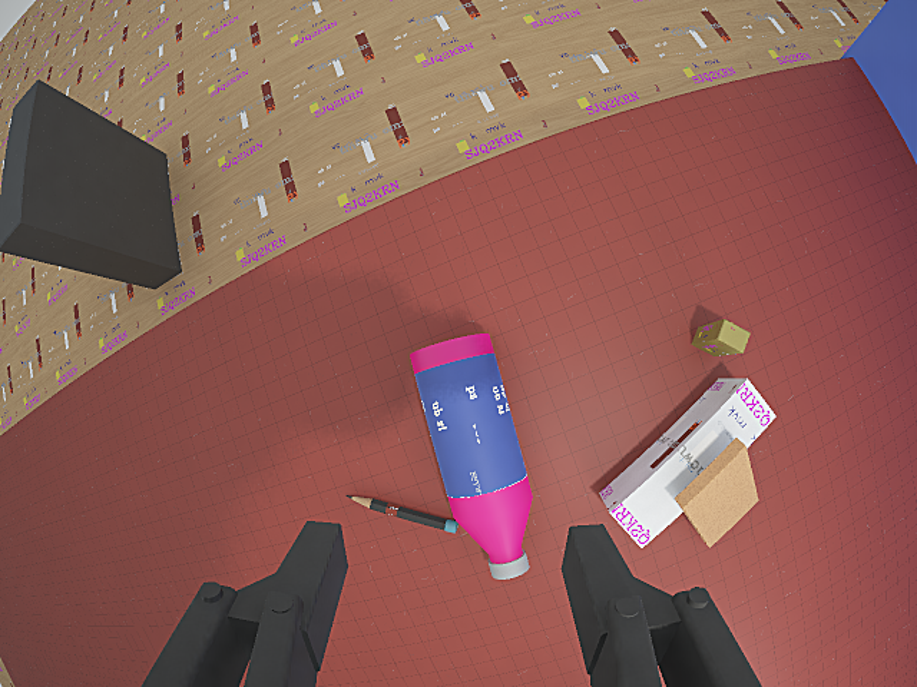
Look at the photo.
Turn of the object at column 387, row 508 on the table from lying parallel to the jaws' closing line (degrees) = 12
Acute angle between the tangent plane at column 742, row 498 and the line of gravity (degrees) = 47
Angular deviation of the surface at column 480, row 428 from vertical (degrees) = 70
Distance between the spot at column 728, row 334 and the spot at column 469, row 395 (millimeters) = 190
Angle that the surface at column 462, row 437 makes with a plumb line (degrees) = 84
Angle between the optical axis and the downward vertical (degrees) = 10
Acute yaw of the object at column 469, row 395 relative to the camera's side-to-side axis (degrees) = 75
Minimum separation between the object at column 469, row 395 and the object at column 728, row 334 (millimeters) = 157
